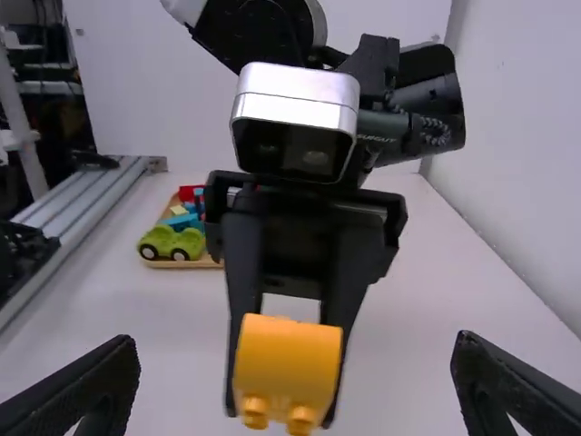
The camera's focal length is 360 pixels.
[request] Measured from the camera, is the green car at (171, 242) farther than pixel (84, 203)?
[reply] no
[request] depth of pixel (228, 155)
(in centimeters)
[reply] 87.3 centimeters
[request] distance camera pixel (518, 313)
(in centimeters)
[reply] 46.2 centimeters
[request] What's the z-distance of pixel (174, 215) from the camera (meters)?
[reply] 0.610 meters
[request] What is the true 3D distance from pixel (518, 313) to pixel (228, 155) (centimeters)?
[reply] 67.3 centimeters
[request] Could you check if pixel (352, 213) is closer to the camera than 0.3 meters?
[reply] yes
